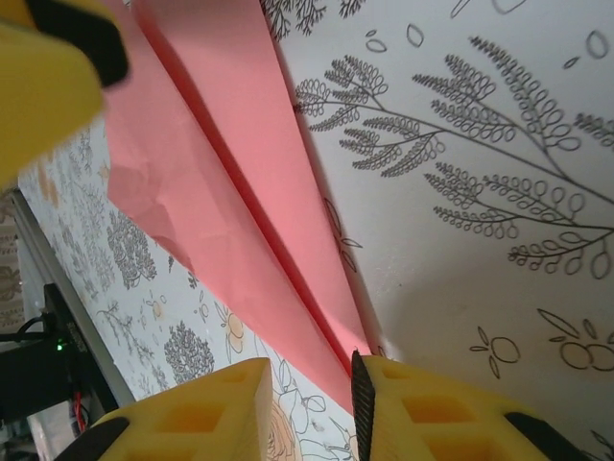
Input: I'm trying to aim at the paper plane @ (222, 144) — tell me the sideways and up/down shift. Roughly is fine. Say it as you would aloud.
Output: three centimetres left, four centimetres up
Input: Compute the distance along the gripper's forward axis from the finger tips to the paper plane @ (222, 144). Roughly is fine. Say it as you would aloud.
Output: six centimetres
